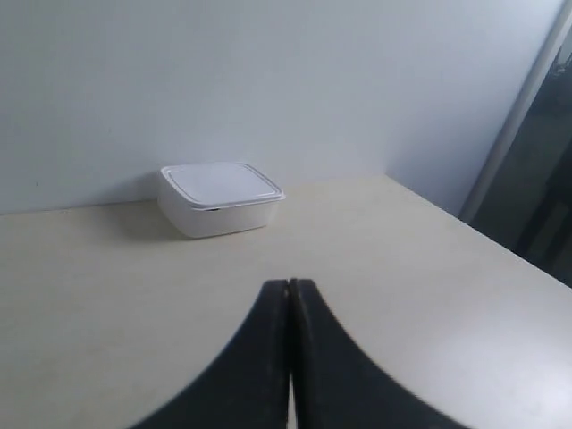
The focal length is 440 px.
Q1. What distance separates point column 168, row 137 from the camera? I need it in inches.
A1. The camera is 27.5 inches from point column 168, row 137.

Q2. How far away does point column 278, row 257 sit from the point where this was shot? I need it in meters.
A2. I'd say 0.675 meters.

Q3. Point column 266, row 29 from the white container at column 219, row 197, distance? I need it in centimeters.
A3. I get 27.7 centimeters.

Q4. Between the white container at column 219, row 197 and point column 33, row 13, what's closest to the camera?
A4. Pretty sure it's point column 33, row 13.

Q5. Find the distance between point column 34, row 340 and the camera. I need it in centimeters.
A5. 44.5 centimeters.

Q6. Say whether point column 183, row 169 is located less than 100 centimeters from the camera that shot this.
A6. Yes

